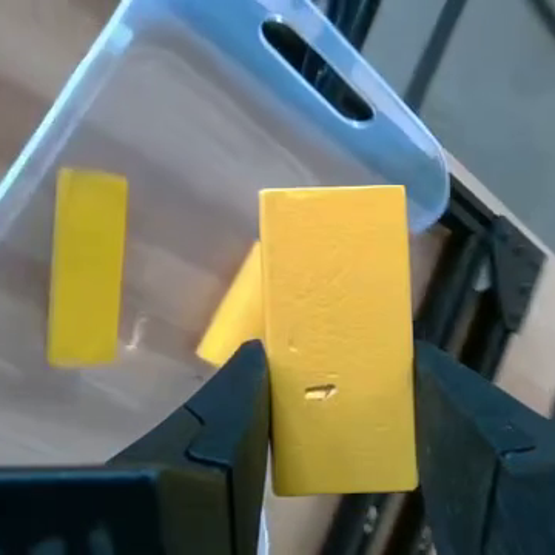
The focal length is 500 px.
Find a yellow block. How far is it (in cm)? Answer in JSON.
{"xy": [336, 322], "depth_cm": 8.9}
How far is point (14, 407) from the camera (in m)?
0.20
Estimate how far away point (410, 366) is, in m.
0.09
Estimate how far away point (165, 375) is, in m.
0.24
